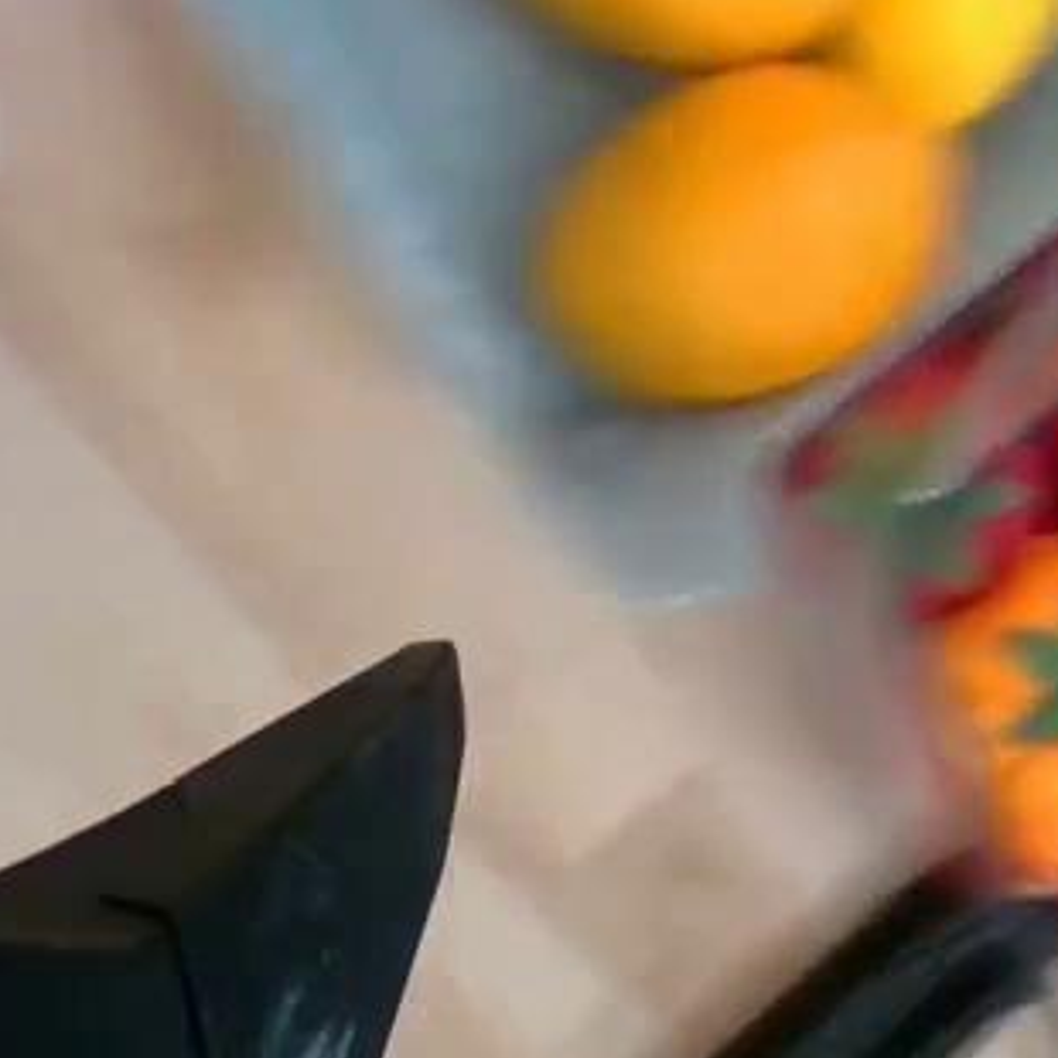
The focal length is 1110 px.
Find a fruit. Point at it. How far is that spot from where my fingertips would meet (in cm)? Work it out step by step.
Where the fingertips would meet: at (795, 693), depth ≈ 10.9 cm
Fruit: at (745, 237), depth ≈ 20.4 cm
Ahead = object depth - fingertip depth = 20.4 - 10.9 = 9.5 cm
Right of the fingertips ≈ 0.0 cm
Down from the fingertips ≈ -6.8 cm
Distance = √(ahead² + right² + down²) = √(9.5² + 0.0² + (-6.8)²) = 11.7 cm
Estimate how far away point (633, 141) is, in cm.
20.8
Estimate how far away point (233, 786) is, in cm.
7.4
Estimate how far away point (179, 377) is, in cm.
21.3
